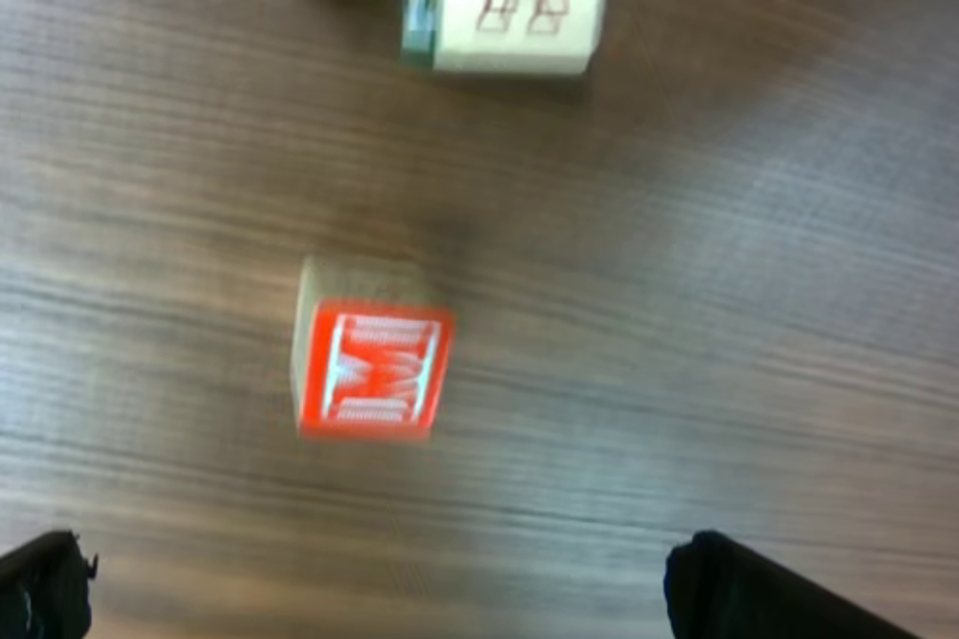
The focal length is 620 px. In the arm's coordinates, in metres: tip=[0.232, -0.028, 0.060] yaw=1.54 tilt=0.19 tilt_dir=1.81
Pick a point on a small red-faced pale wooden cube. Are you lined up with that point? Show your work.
Small red-faced pale wooden cube: at (372, 327)
Going straight down, the gripper lands at: (347, 424)
Gap right in the picture ≈ 0.005 m
Gap up in the picture ≈ 0.023 m
Picture right, in the arm's axes = (cos(yaw), sin(yaw)) = (cos(1.54), sin(1.54)) = (0.031, 1.000)
Picture up, in the arm's axes = (-sin(yaw), cos(yaw)) = (-1.000, 0.031)
Move = gap right · picture right + gap up · picture up = 0.005 · (0.031, 1.000) + 0.023 · (-1.000, 0.031) = (-0.023, 0.006) m
Target = tip + move = (0.232, -0.028) + (-0.023, 0.006) = (0.209, -0.022) m
Length of the move = √((-0.023)² + 0.006²) = 0.024 m
Lined up (within 0.02 m)? 0.024 ≥ 0.02, so no
